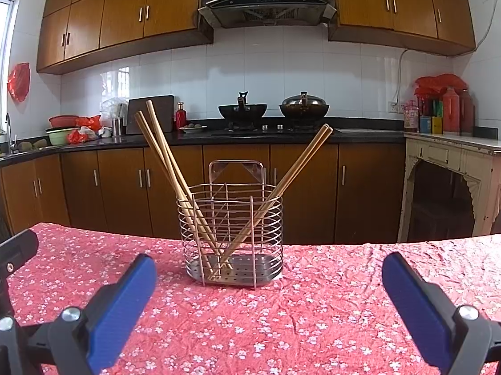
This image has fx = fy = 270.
1. Which one is closer up, the red flowered cloth or the chopstick @ x=326, y=130?
The red flowered cloth is in front.
2. width check, the pot @ x=304, y=108 vs 0.07 m: is it wider
(yes/no)
Yes
3. How far into the scene is the pot @ x=304, y=108, counting from the camera?
Around 1.605 m.
4. How long is the pot @ x=304, y=108 physically?
That's around 0.268 m.
5. Give an estimate of the distance between the chopstick @ x=326, y=130 and the pot @ x=304, y=108.
My estimate is 1.324 m.
